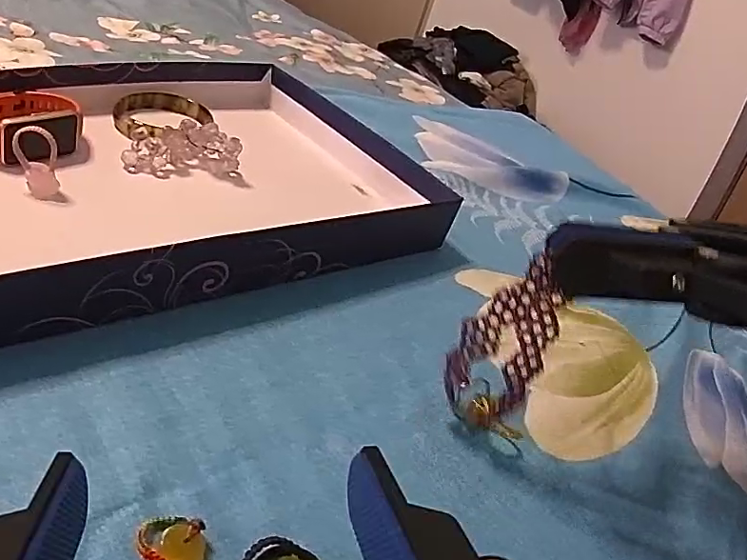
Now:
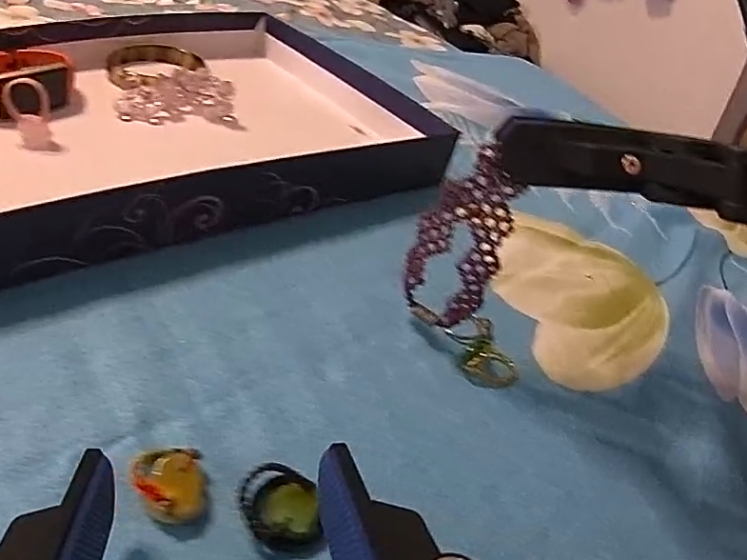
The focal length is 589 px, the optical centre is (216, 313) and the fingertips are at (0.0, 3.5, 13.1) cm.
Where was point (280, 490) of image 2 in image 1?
out of view
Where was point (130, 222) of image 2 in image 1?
[139, 285]
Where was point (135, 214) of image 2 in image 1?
[144, 278]
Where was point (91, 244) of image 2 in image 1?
[99, 306]
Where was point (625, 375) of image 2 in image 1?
[614, 443]
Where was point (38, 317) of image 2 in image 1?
[45, 377]
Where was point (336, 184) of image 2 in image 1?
[340, 250]
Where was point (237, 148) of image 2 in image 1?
[243, 208]
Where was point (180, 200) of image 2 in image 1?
[188, 265]
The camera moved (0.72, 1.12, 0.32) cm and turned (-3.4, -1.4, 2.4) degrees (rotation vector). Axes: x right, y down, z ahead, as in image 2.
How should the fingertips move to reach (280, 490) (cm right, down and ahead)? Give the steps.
Same point in image 1: out of view, so can't triangulate
Depth: about 14.9 cm
Right of the camera = (x - centre x) * depth / focal length = (280 - 216) * 14.9 / 589 = 1.6 cm
Down from the camera = (y - centre y) * depth / focal length = (490 - 313) * 14.9 / 589 = 4.5 cm
Offset = (right, down, depth) - fingertips = (1.6, 4.5, 14.9) - (0.0, 3.5, 13.1) = (1.6, 1.0, 1.8) cm
Between the fingers? maybe
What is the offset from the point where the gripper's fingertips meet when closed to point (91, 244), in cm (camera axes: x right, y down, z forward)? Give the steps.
Same point in image 1: (99, 306)
Lens distortion: small
Corrected for the turn = (99, 306) rotated by (3.4, 1.4, -2.4) degrees = (113, 276)
Shift in y = 276 - 244 = 32 px
Pixels from centre = 276 - 313 = -37 px
Depth = (focal length * move down - pixels from centre * move ahead) / shift = (589 * 1.12 - (-37) * 0.32) / 32 = (659.68 - (-11.84)) / 32 = 671.52 / 32 = 21.0 cm
Right of the camera = (x - centre x) * depth / focal length = (91 - 216) * 21.0 / 589 = -4.5 cm
Down from the camera = (y - centre y) * depth / focal length = (244 - 313) * 21.0 / 589 = -2.5 cm
Offset = (right, down, depth) - fingertips = (-4.5, -2.5, 21.0) - (0.0, 3.5, 13.1) = (-4.5, -6.0, 7.9) cm
Between the fingers? no
